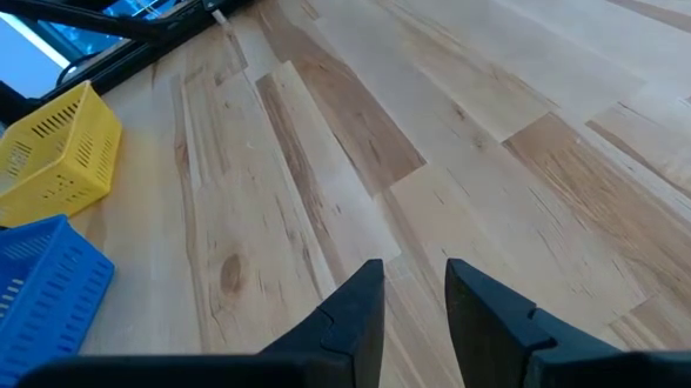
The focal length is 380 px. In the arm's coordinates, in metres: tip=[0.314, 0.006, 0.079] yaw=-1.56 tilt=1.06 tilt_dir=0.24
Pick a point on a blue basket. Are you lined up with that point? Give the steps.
Blue basket: at (55, 272)
Where the gripper would land if it went straight down: (481, 362)
Offset right in the image ≈ -0.269 m
Offset up in the image ≈ 0.074 m
Image right, in the arm's axes = (cos(yaw), sin(yaw)) = (cos(-1.56), sin(-1.56)) = (0.011, -1.000)
Image up, in the arm's axes = (-sin(yaw), cos(yaw)) = (1.000, 0.011)
Move = offset right × image right + offset up × image up = -0.269 × (0.011, -1.000) + 0.074 × (1.000, 0.011) = (0.071, 0.270) m
New position = tip + move = (0.314, 0.006) + (0.071, 0.270) = (0.385, 0.276) m
Distance to move = √(0.071² + 0.270²) = 0.279 m
Lined up (within 0.02 m)? 0.279 ≥ 0.02, so no
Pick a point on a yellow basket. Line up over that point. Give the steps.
Yellow basket: at (51, 167)
Where the gripper would land if it went straight down: (481, 362)
Offset right in the image ≈ -0.327 m
Offset up in the image ≈ 0.178 m
Image right, in the arm's axes = (cos(yaw), sin(yaw)) = (cos(-1.56), sin(-1.56)) = (0.011, -1.000)
Image up, in the arm's axes = (-sin(yaw), cos(yaw)) = (1.000, 0.011)
Move = offset right × image right + offset up × image up = -0.327 × (0.011, -1.000) + 0.178 × (1.000, 0.011) = (0.174, 0.329) m
New position = tip + move = (0.314, 0.006) + (0.174, 0.329) = (0.488, 0.335) m
Distance to move = √(0.174² + 0.329²) = 0.372 m
Lined up already (within 0.02 m)? 0.372 ≥ 0.02, so no
